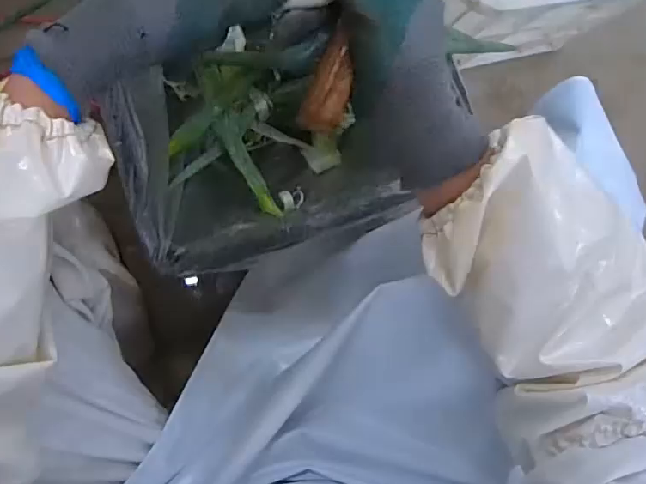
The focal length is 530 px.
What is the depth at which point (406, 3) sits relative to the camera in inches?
10.69

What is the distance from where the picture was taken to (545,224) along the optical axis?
270 millimetres

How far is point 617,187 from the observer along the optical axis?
34.3 cm

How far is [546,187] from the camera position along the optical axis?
0.270 metres

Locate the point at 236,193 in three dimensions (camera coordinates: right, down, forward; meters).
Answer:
(-0.101, -0.056, 0.610)

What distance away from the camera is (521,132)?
0.268 m

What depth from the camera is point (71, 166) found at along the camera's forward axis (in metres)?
0.228

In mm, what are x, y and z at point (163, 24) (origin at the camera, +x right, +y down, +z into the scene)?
(-82, -112, 246)

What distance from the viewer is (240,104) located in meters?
0.659

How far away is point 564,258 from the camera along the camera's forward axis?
0.911ft

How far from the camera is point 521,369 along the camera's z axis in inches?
11.72

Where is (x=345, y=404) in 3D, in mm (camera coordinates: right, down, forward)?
(19, 126, 397)
